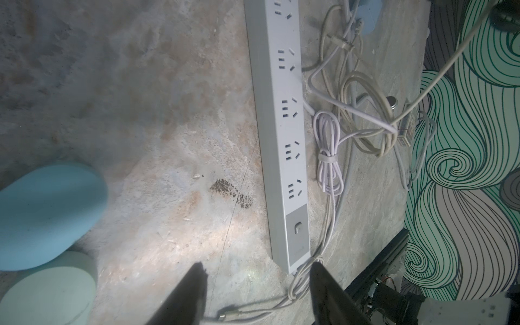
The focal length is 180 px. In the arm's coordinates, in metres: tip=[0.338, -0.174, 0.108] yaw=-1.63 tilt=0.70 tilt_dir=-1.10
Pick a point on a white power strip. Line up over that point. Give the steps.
White power strip: pixel (271, 16)
Spot straight below the gripper: (195, 209)
Offset right in the picture ≈ 0.065 m
Offset up in the picture ≈ 0.163 m
Picture right, in the arm's axes = (cos(yaw), sin(yaw)) = (cos(-1.63), sin(-1.63)) = (-0.059, -0.998)
Picture up, in the arm's axes = (-sin(yaw), cos(yaw)) = (0.998, -0.059)
Move = offset right × picture right + offset up × picture up = 0.065 × (-0.059, -0.998) + 0.163 × (0.998, -0.059) = (0.159, -0.074) m
Target = tip + move = (0.338, -0.174) + (0.159, -0.074) = (0.497, -0.248) m
Distance to move = √(0.159² + (-0.074)²) = 0.175 m
Already lined up (within 0.02 m)? 0.175 ≥ 0.02, so no
